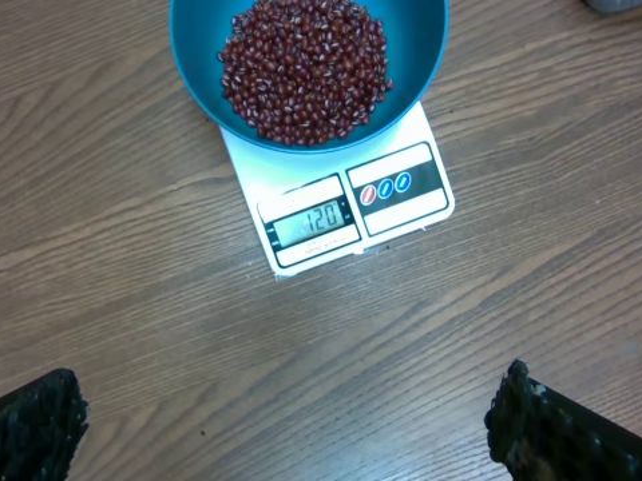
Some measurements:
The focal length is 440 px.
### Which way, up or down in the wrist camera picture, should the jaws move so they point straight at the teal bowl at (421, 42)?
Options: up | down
up

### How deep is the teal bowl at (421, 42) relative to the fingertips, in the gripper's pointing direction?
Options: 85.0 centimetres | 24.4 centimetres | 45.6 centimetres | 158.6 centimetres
24.4 centimetres

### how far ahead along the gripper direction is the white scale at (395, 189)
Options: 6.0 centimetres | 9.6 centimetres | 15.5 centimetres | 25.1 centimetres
25.1 centimetres

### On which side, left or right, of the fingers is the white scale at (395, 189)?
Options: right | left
right

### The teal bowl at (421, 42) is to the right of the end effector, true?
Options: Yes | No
Yes

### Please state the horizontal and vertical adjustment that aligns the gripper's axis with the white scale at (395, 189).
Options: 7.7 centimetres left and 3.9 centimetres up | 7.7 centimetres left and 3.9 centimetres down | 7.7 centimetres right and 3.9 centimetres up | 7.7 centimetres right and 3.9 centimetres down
7.7 centimetres right and 3.9 centimetres down

